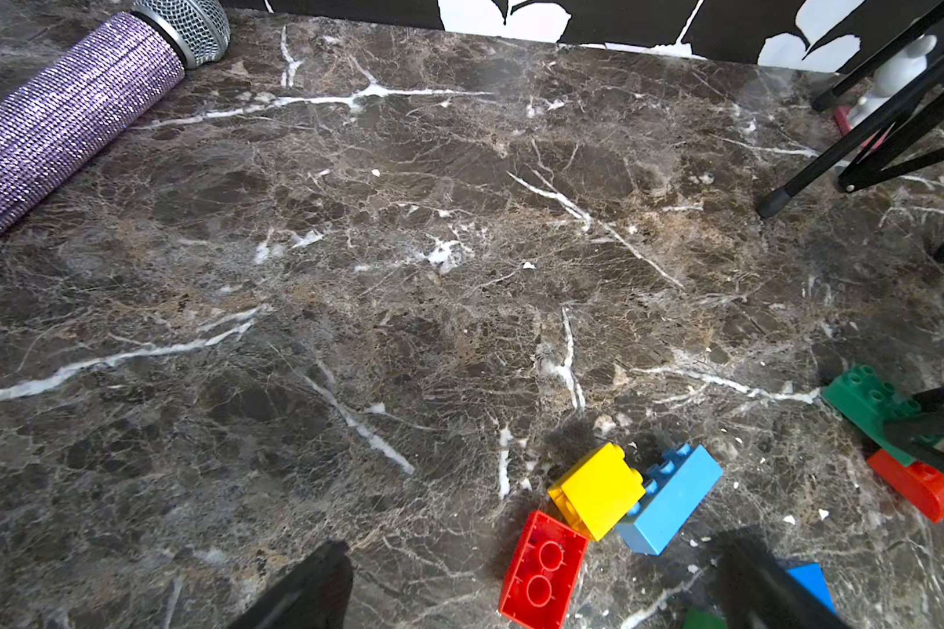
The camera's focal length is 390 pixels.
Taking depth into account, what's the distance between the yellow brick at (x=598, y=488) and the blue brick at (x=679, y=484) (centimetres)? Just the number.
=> 5
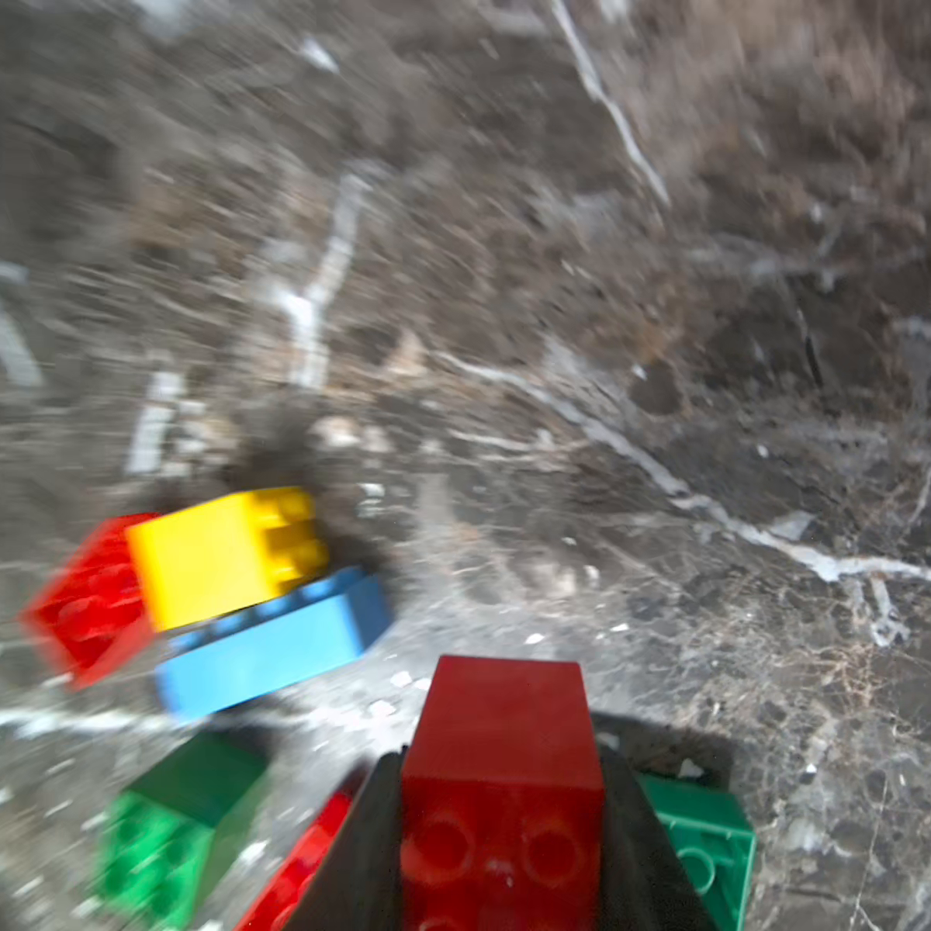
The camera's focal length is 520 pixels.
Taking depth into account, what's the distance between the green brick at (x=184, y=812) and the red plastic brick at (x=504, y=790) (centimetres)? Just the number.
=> 14
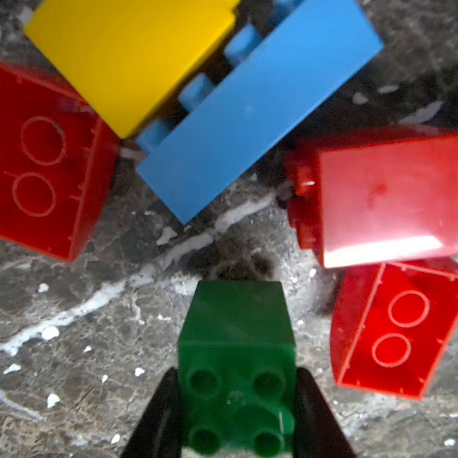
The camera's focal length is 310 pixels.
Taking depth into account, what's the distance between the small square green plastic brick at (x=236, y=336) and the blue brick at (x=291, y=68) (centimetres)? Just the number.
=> 6
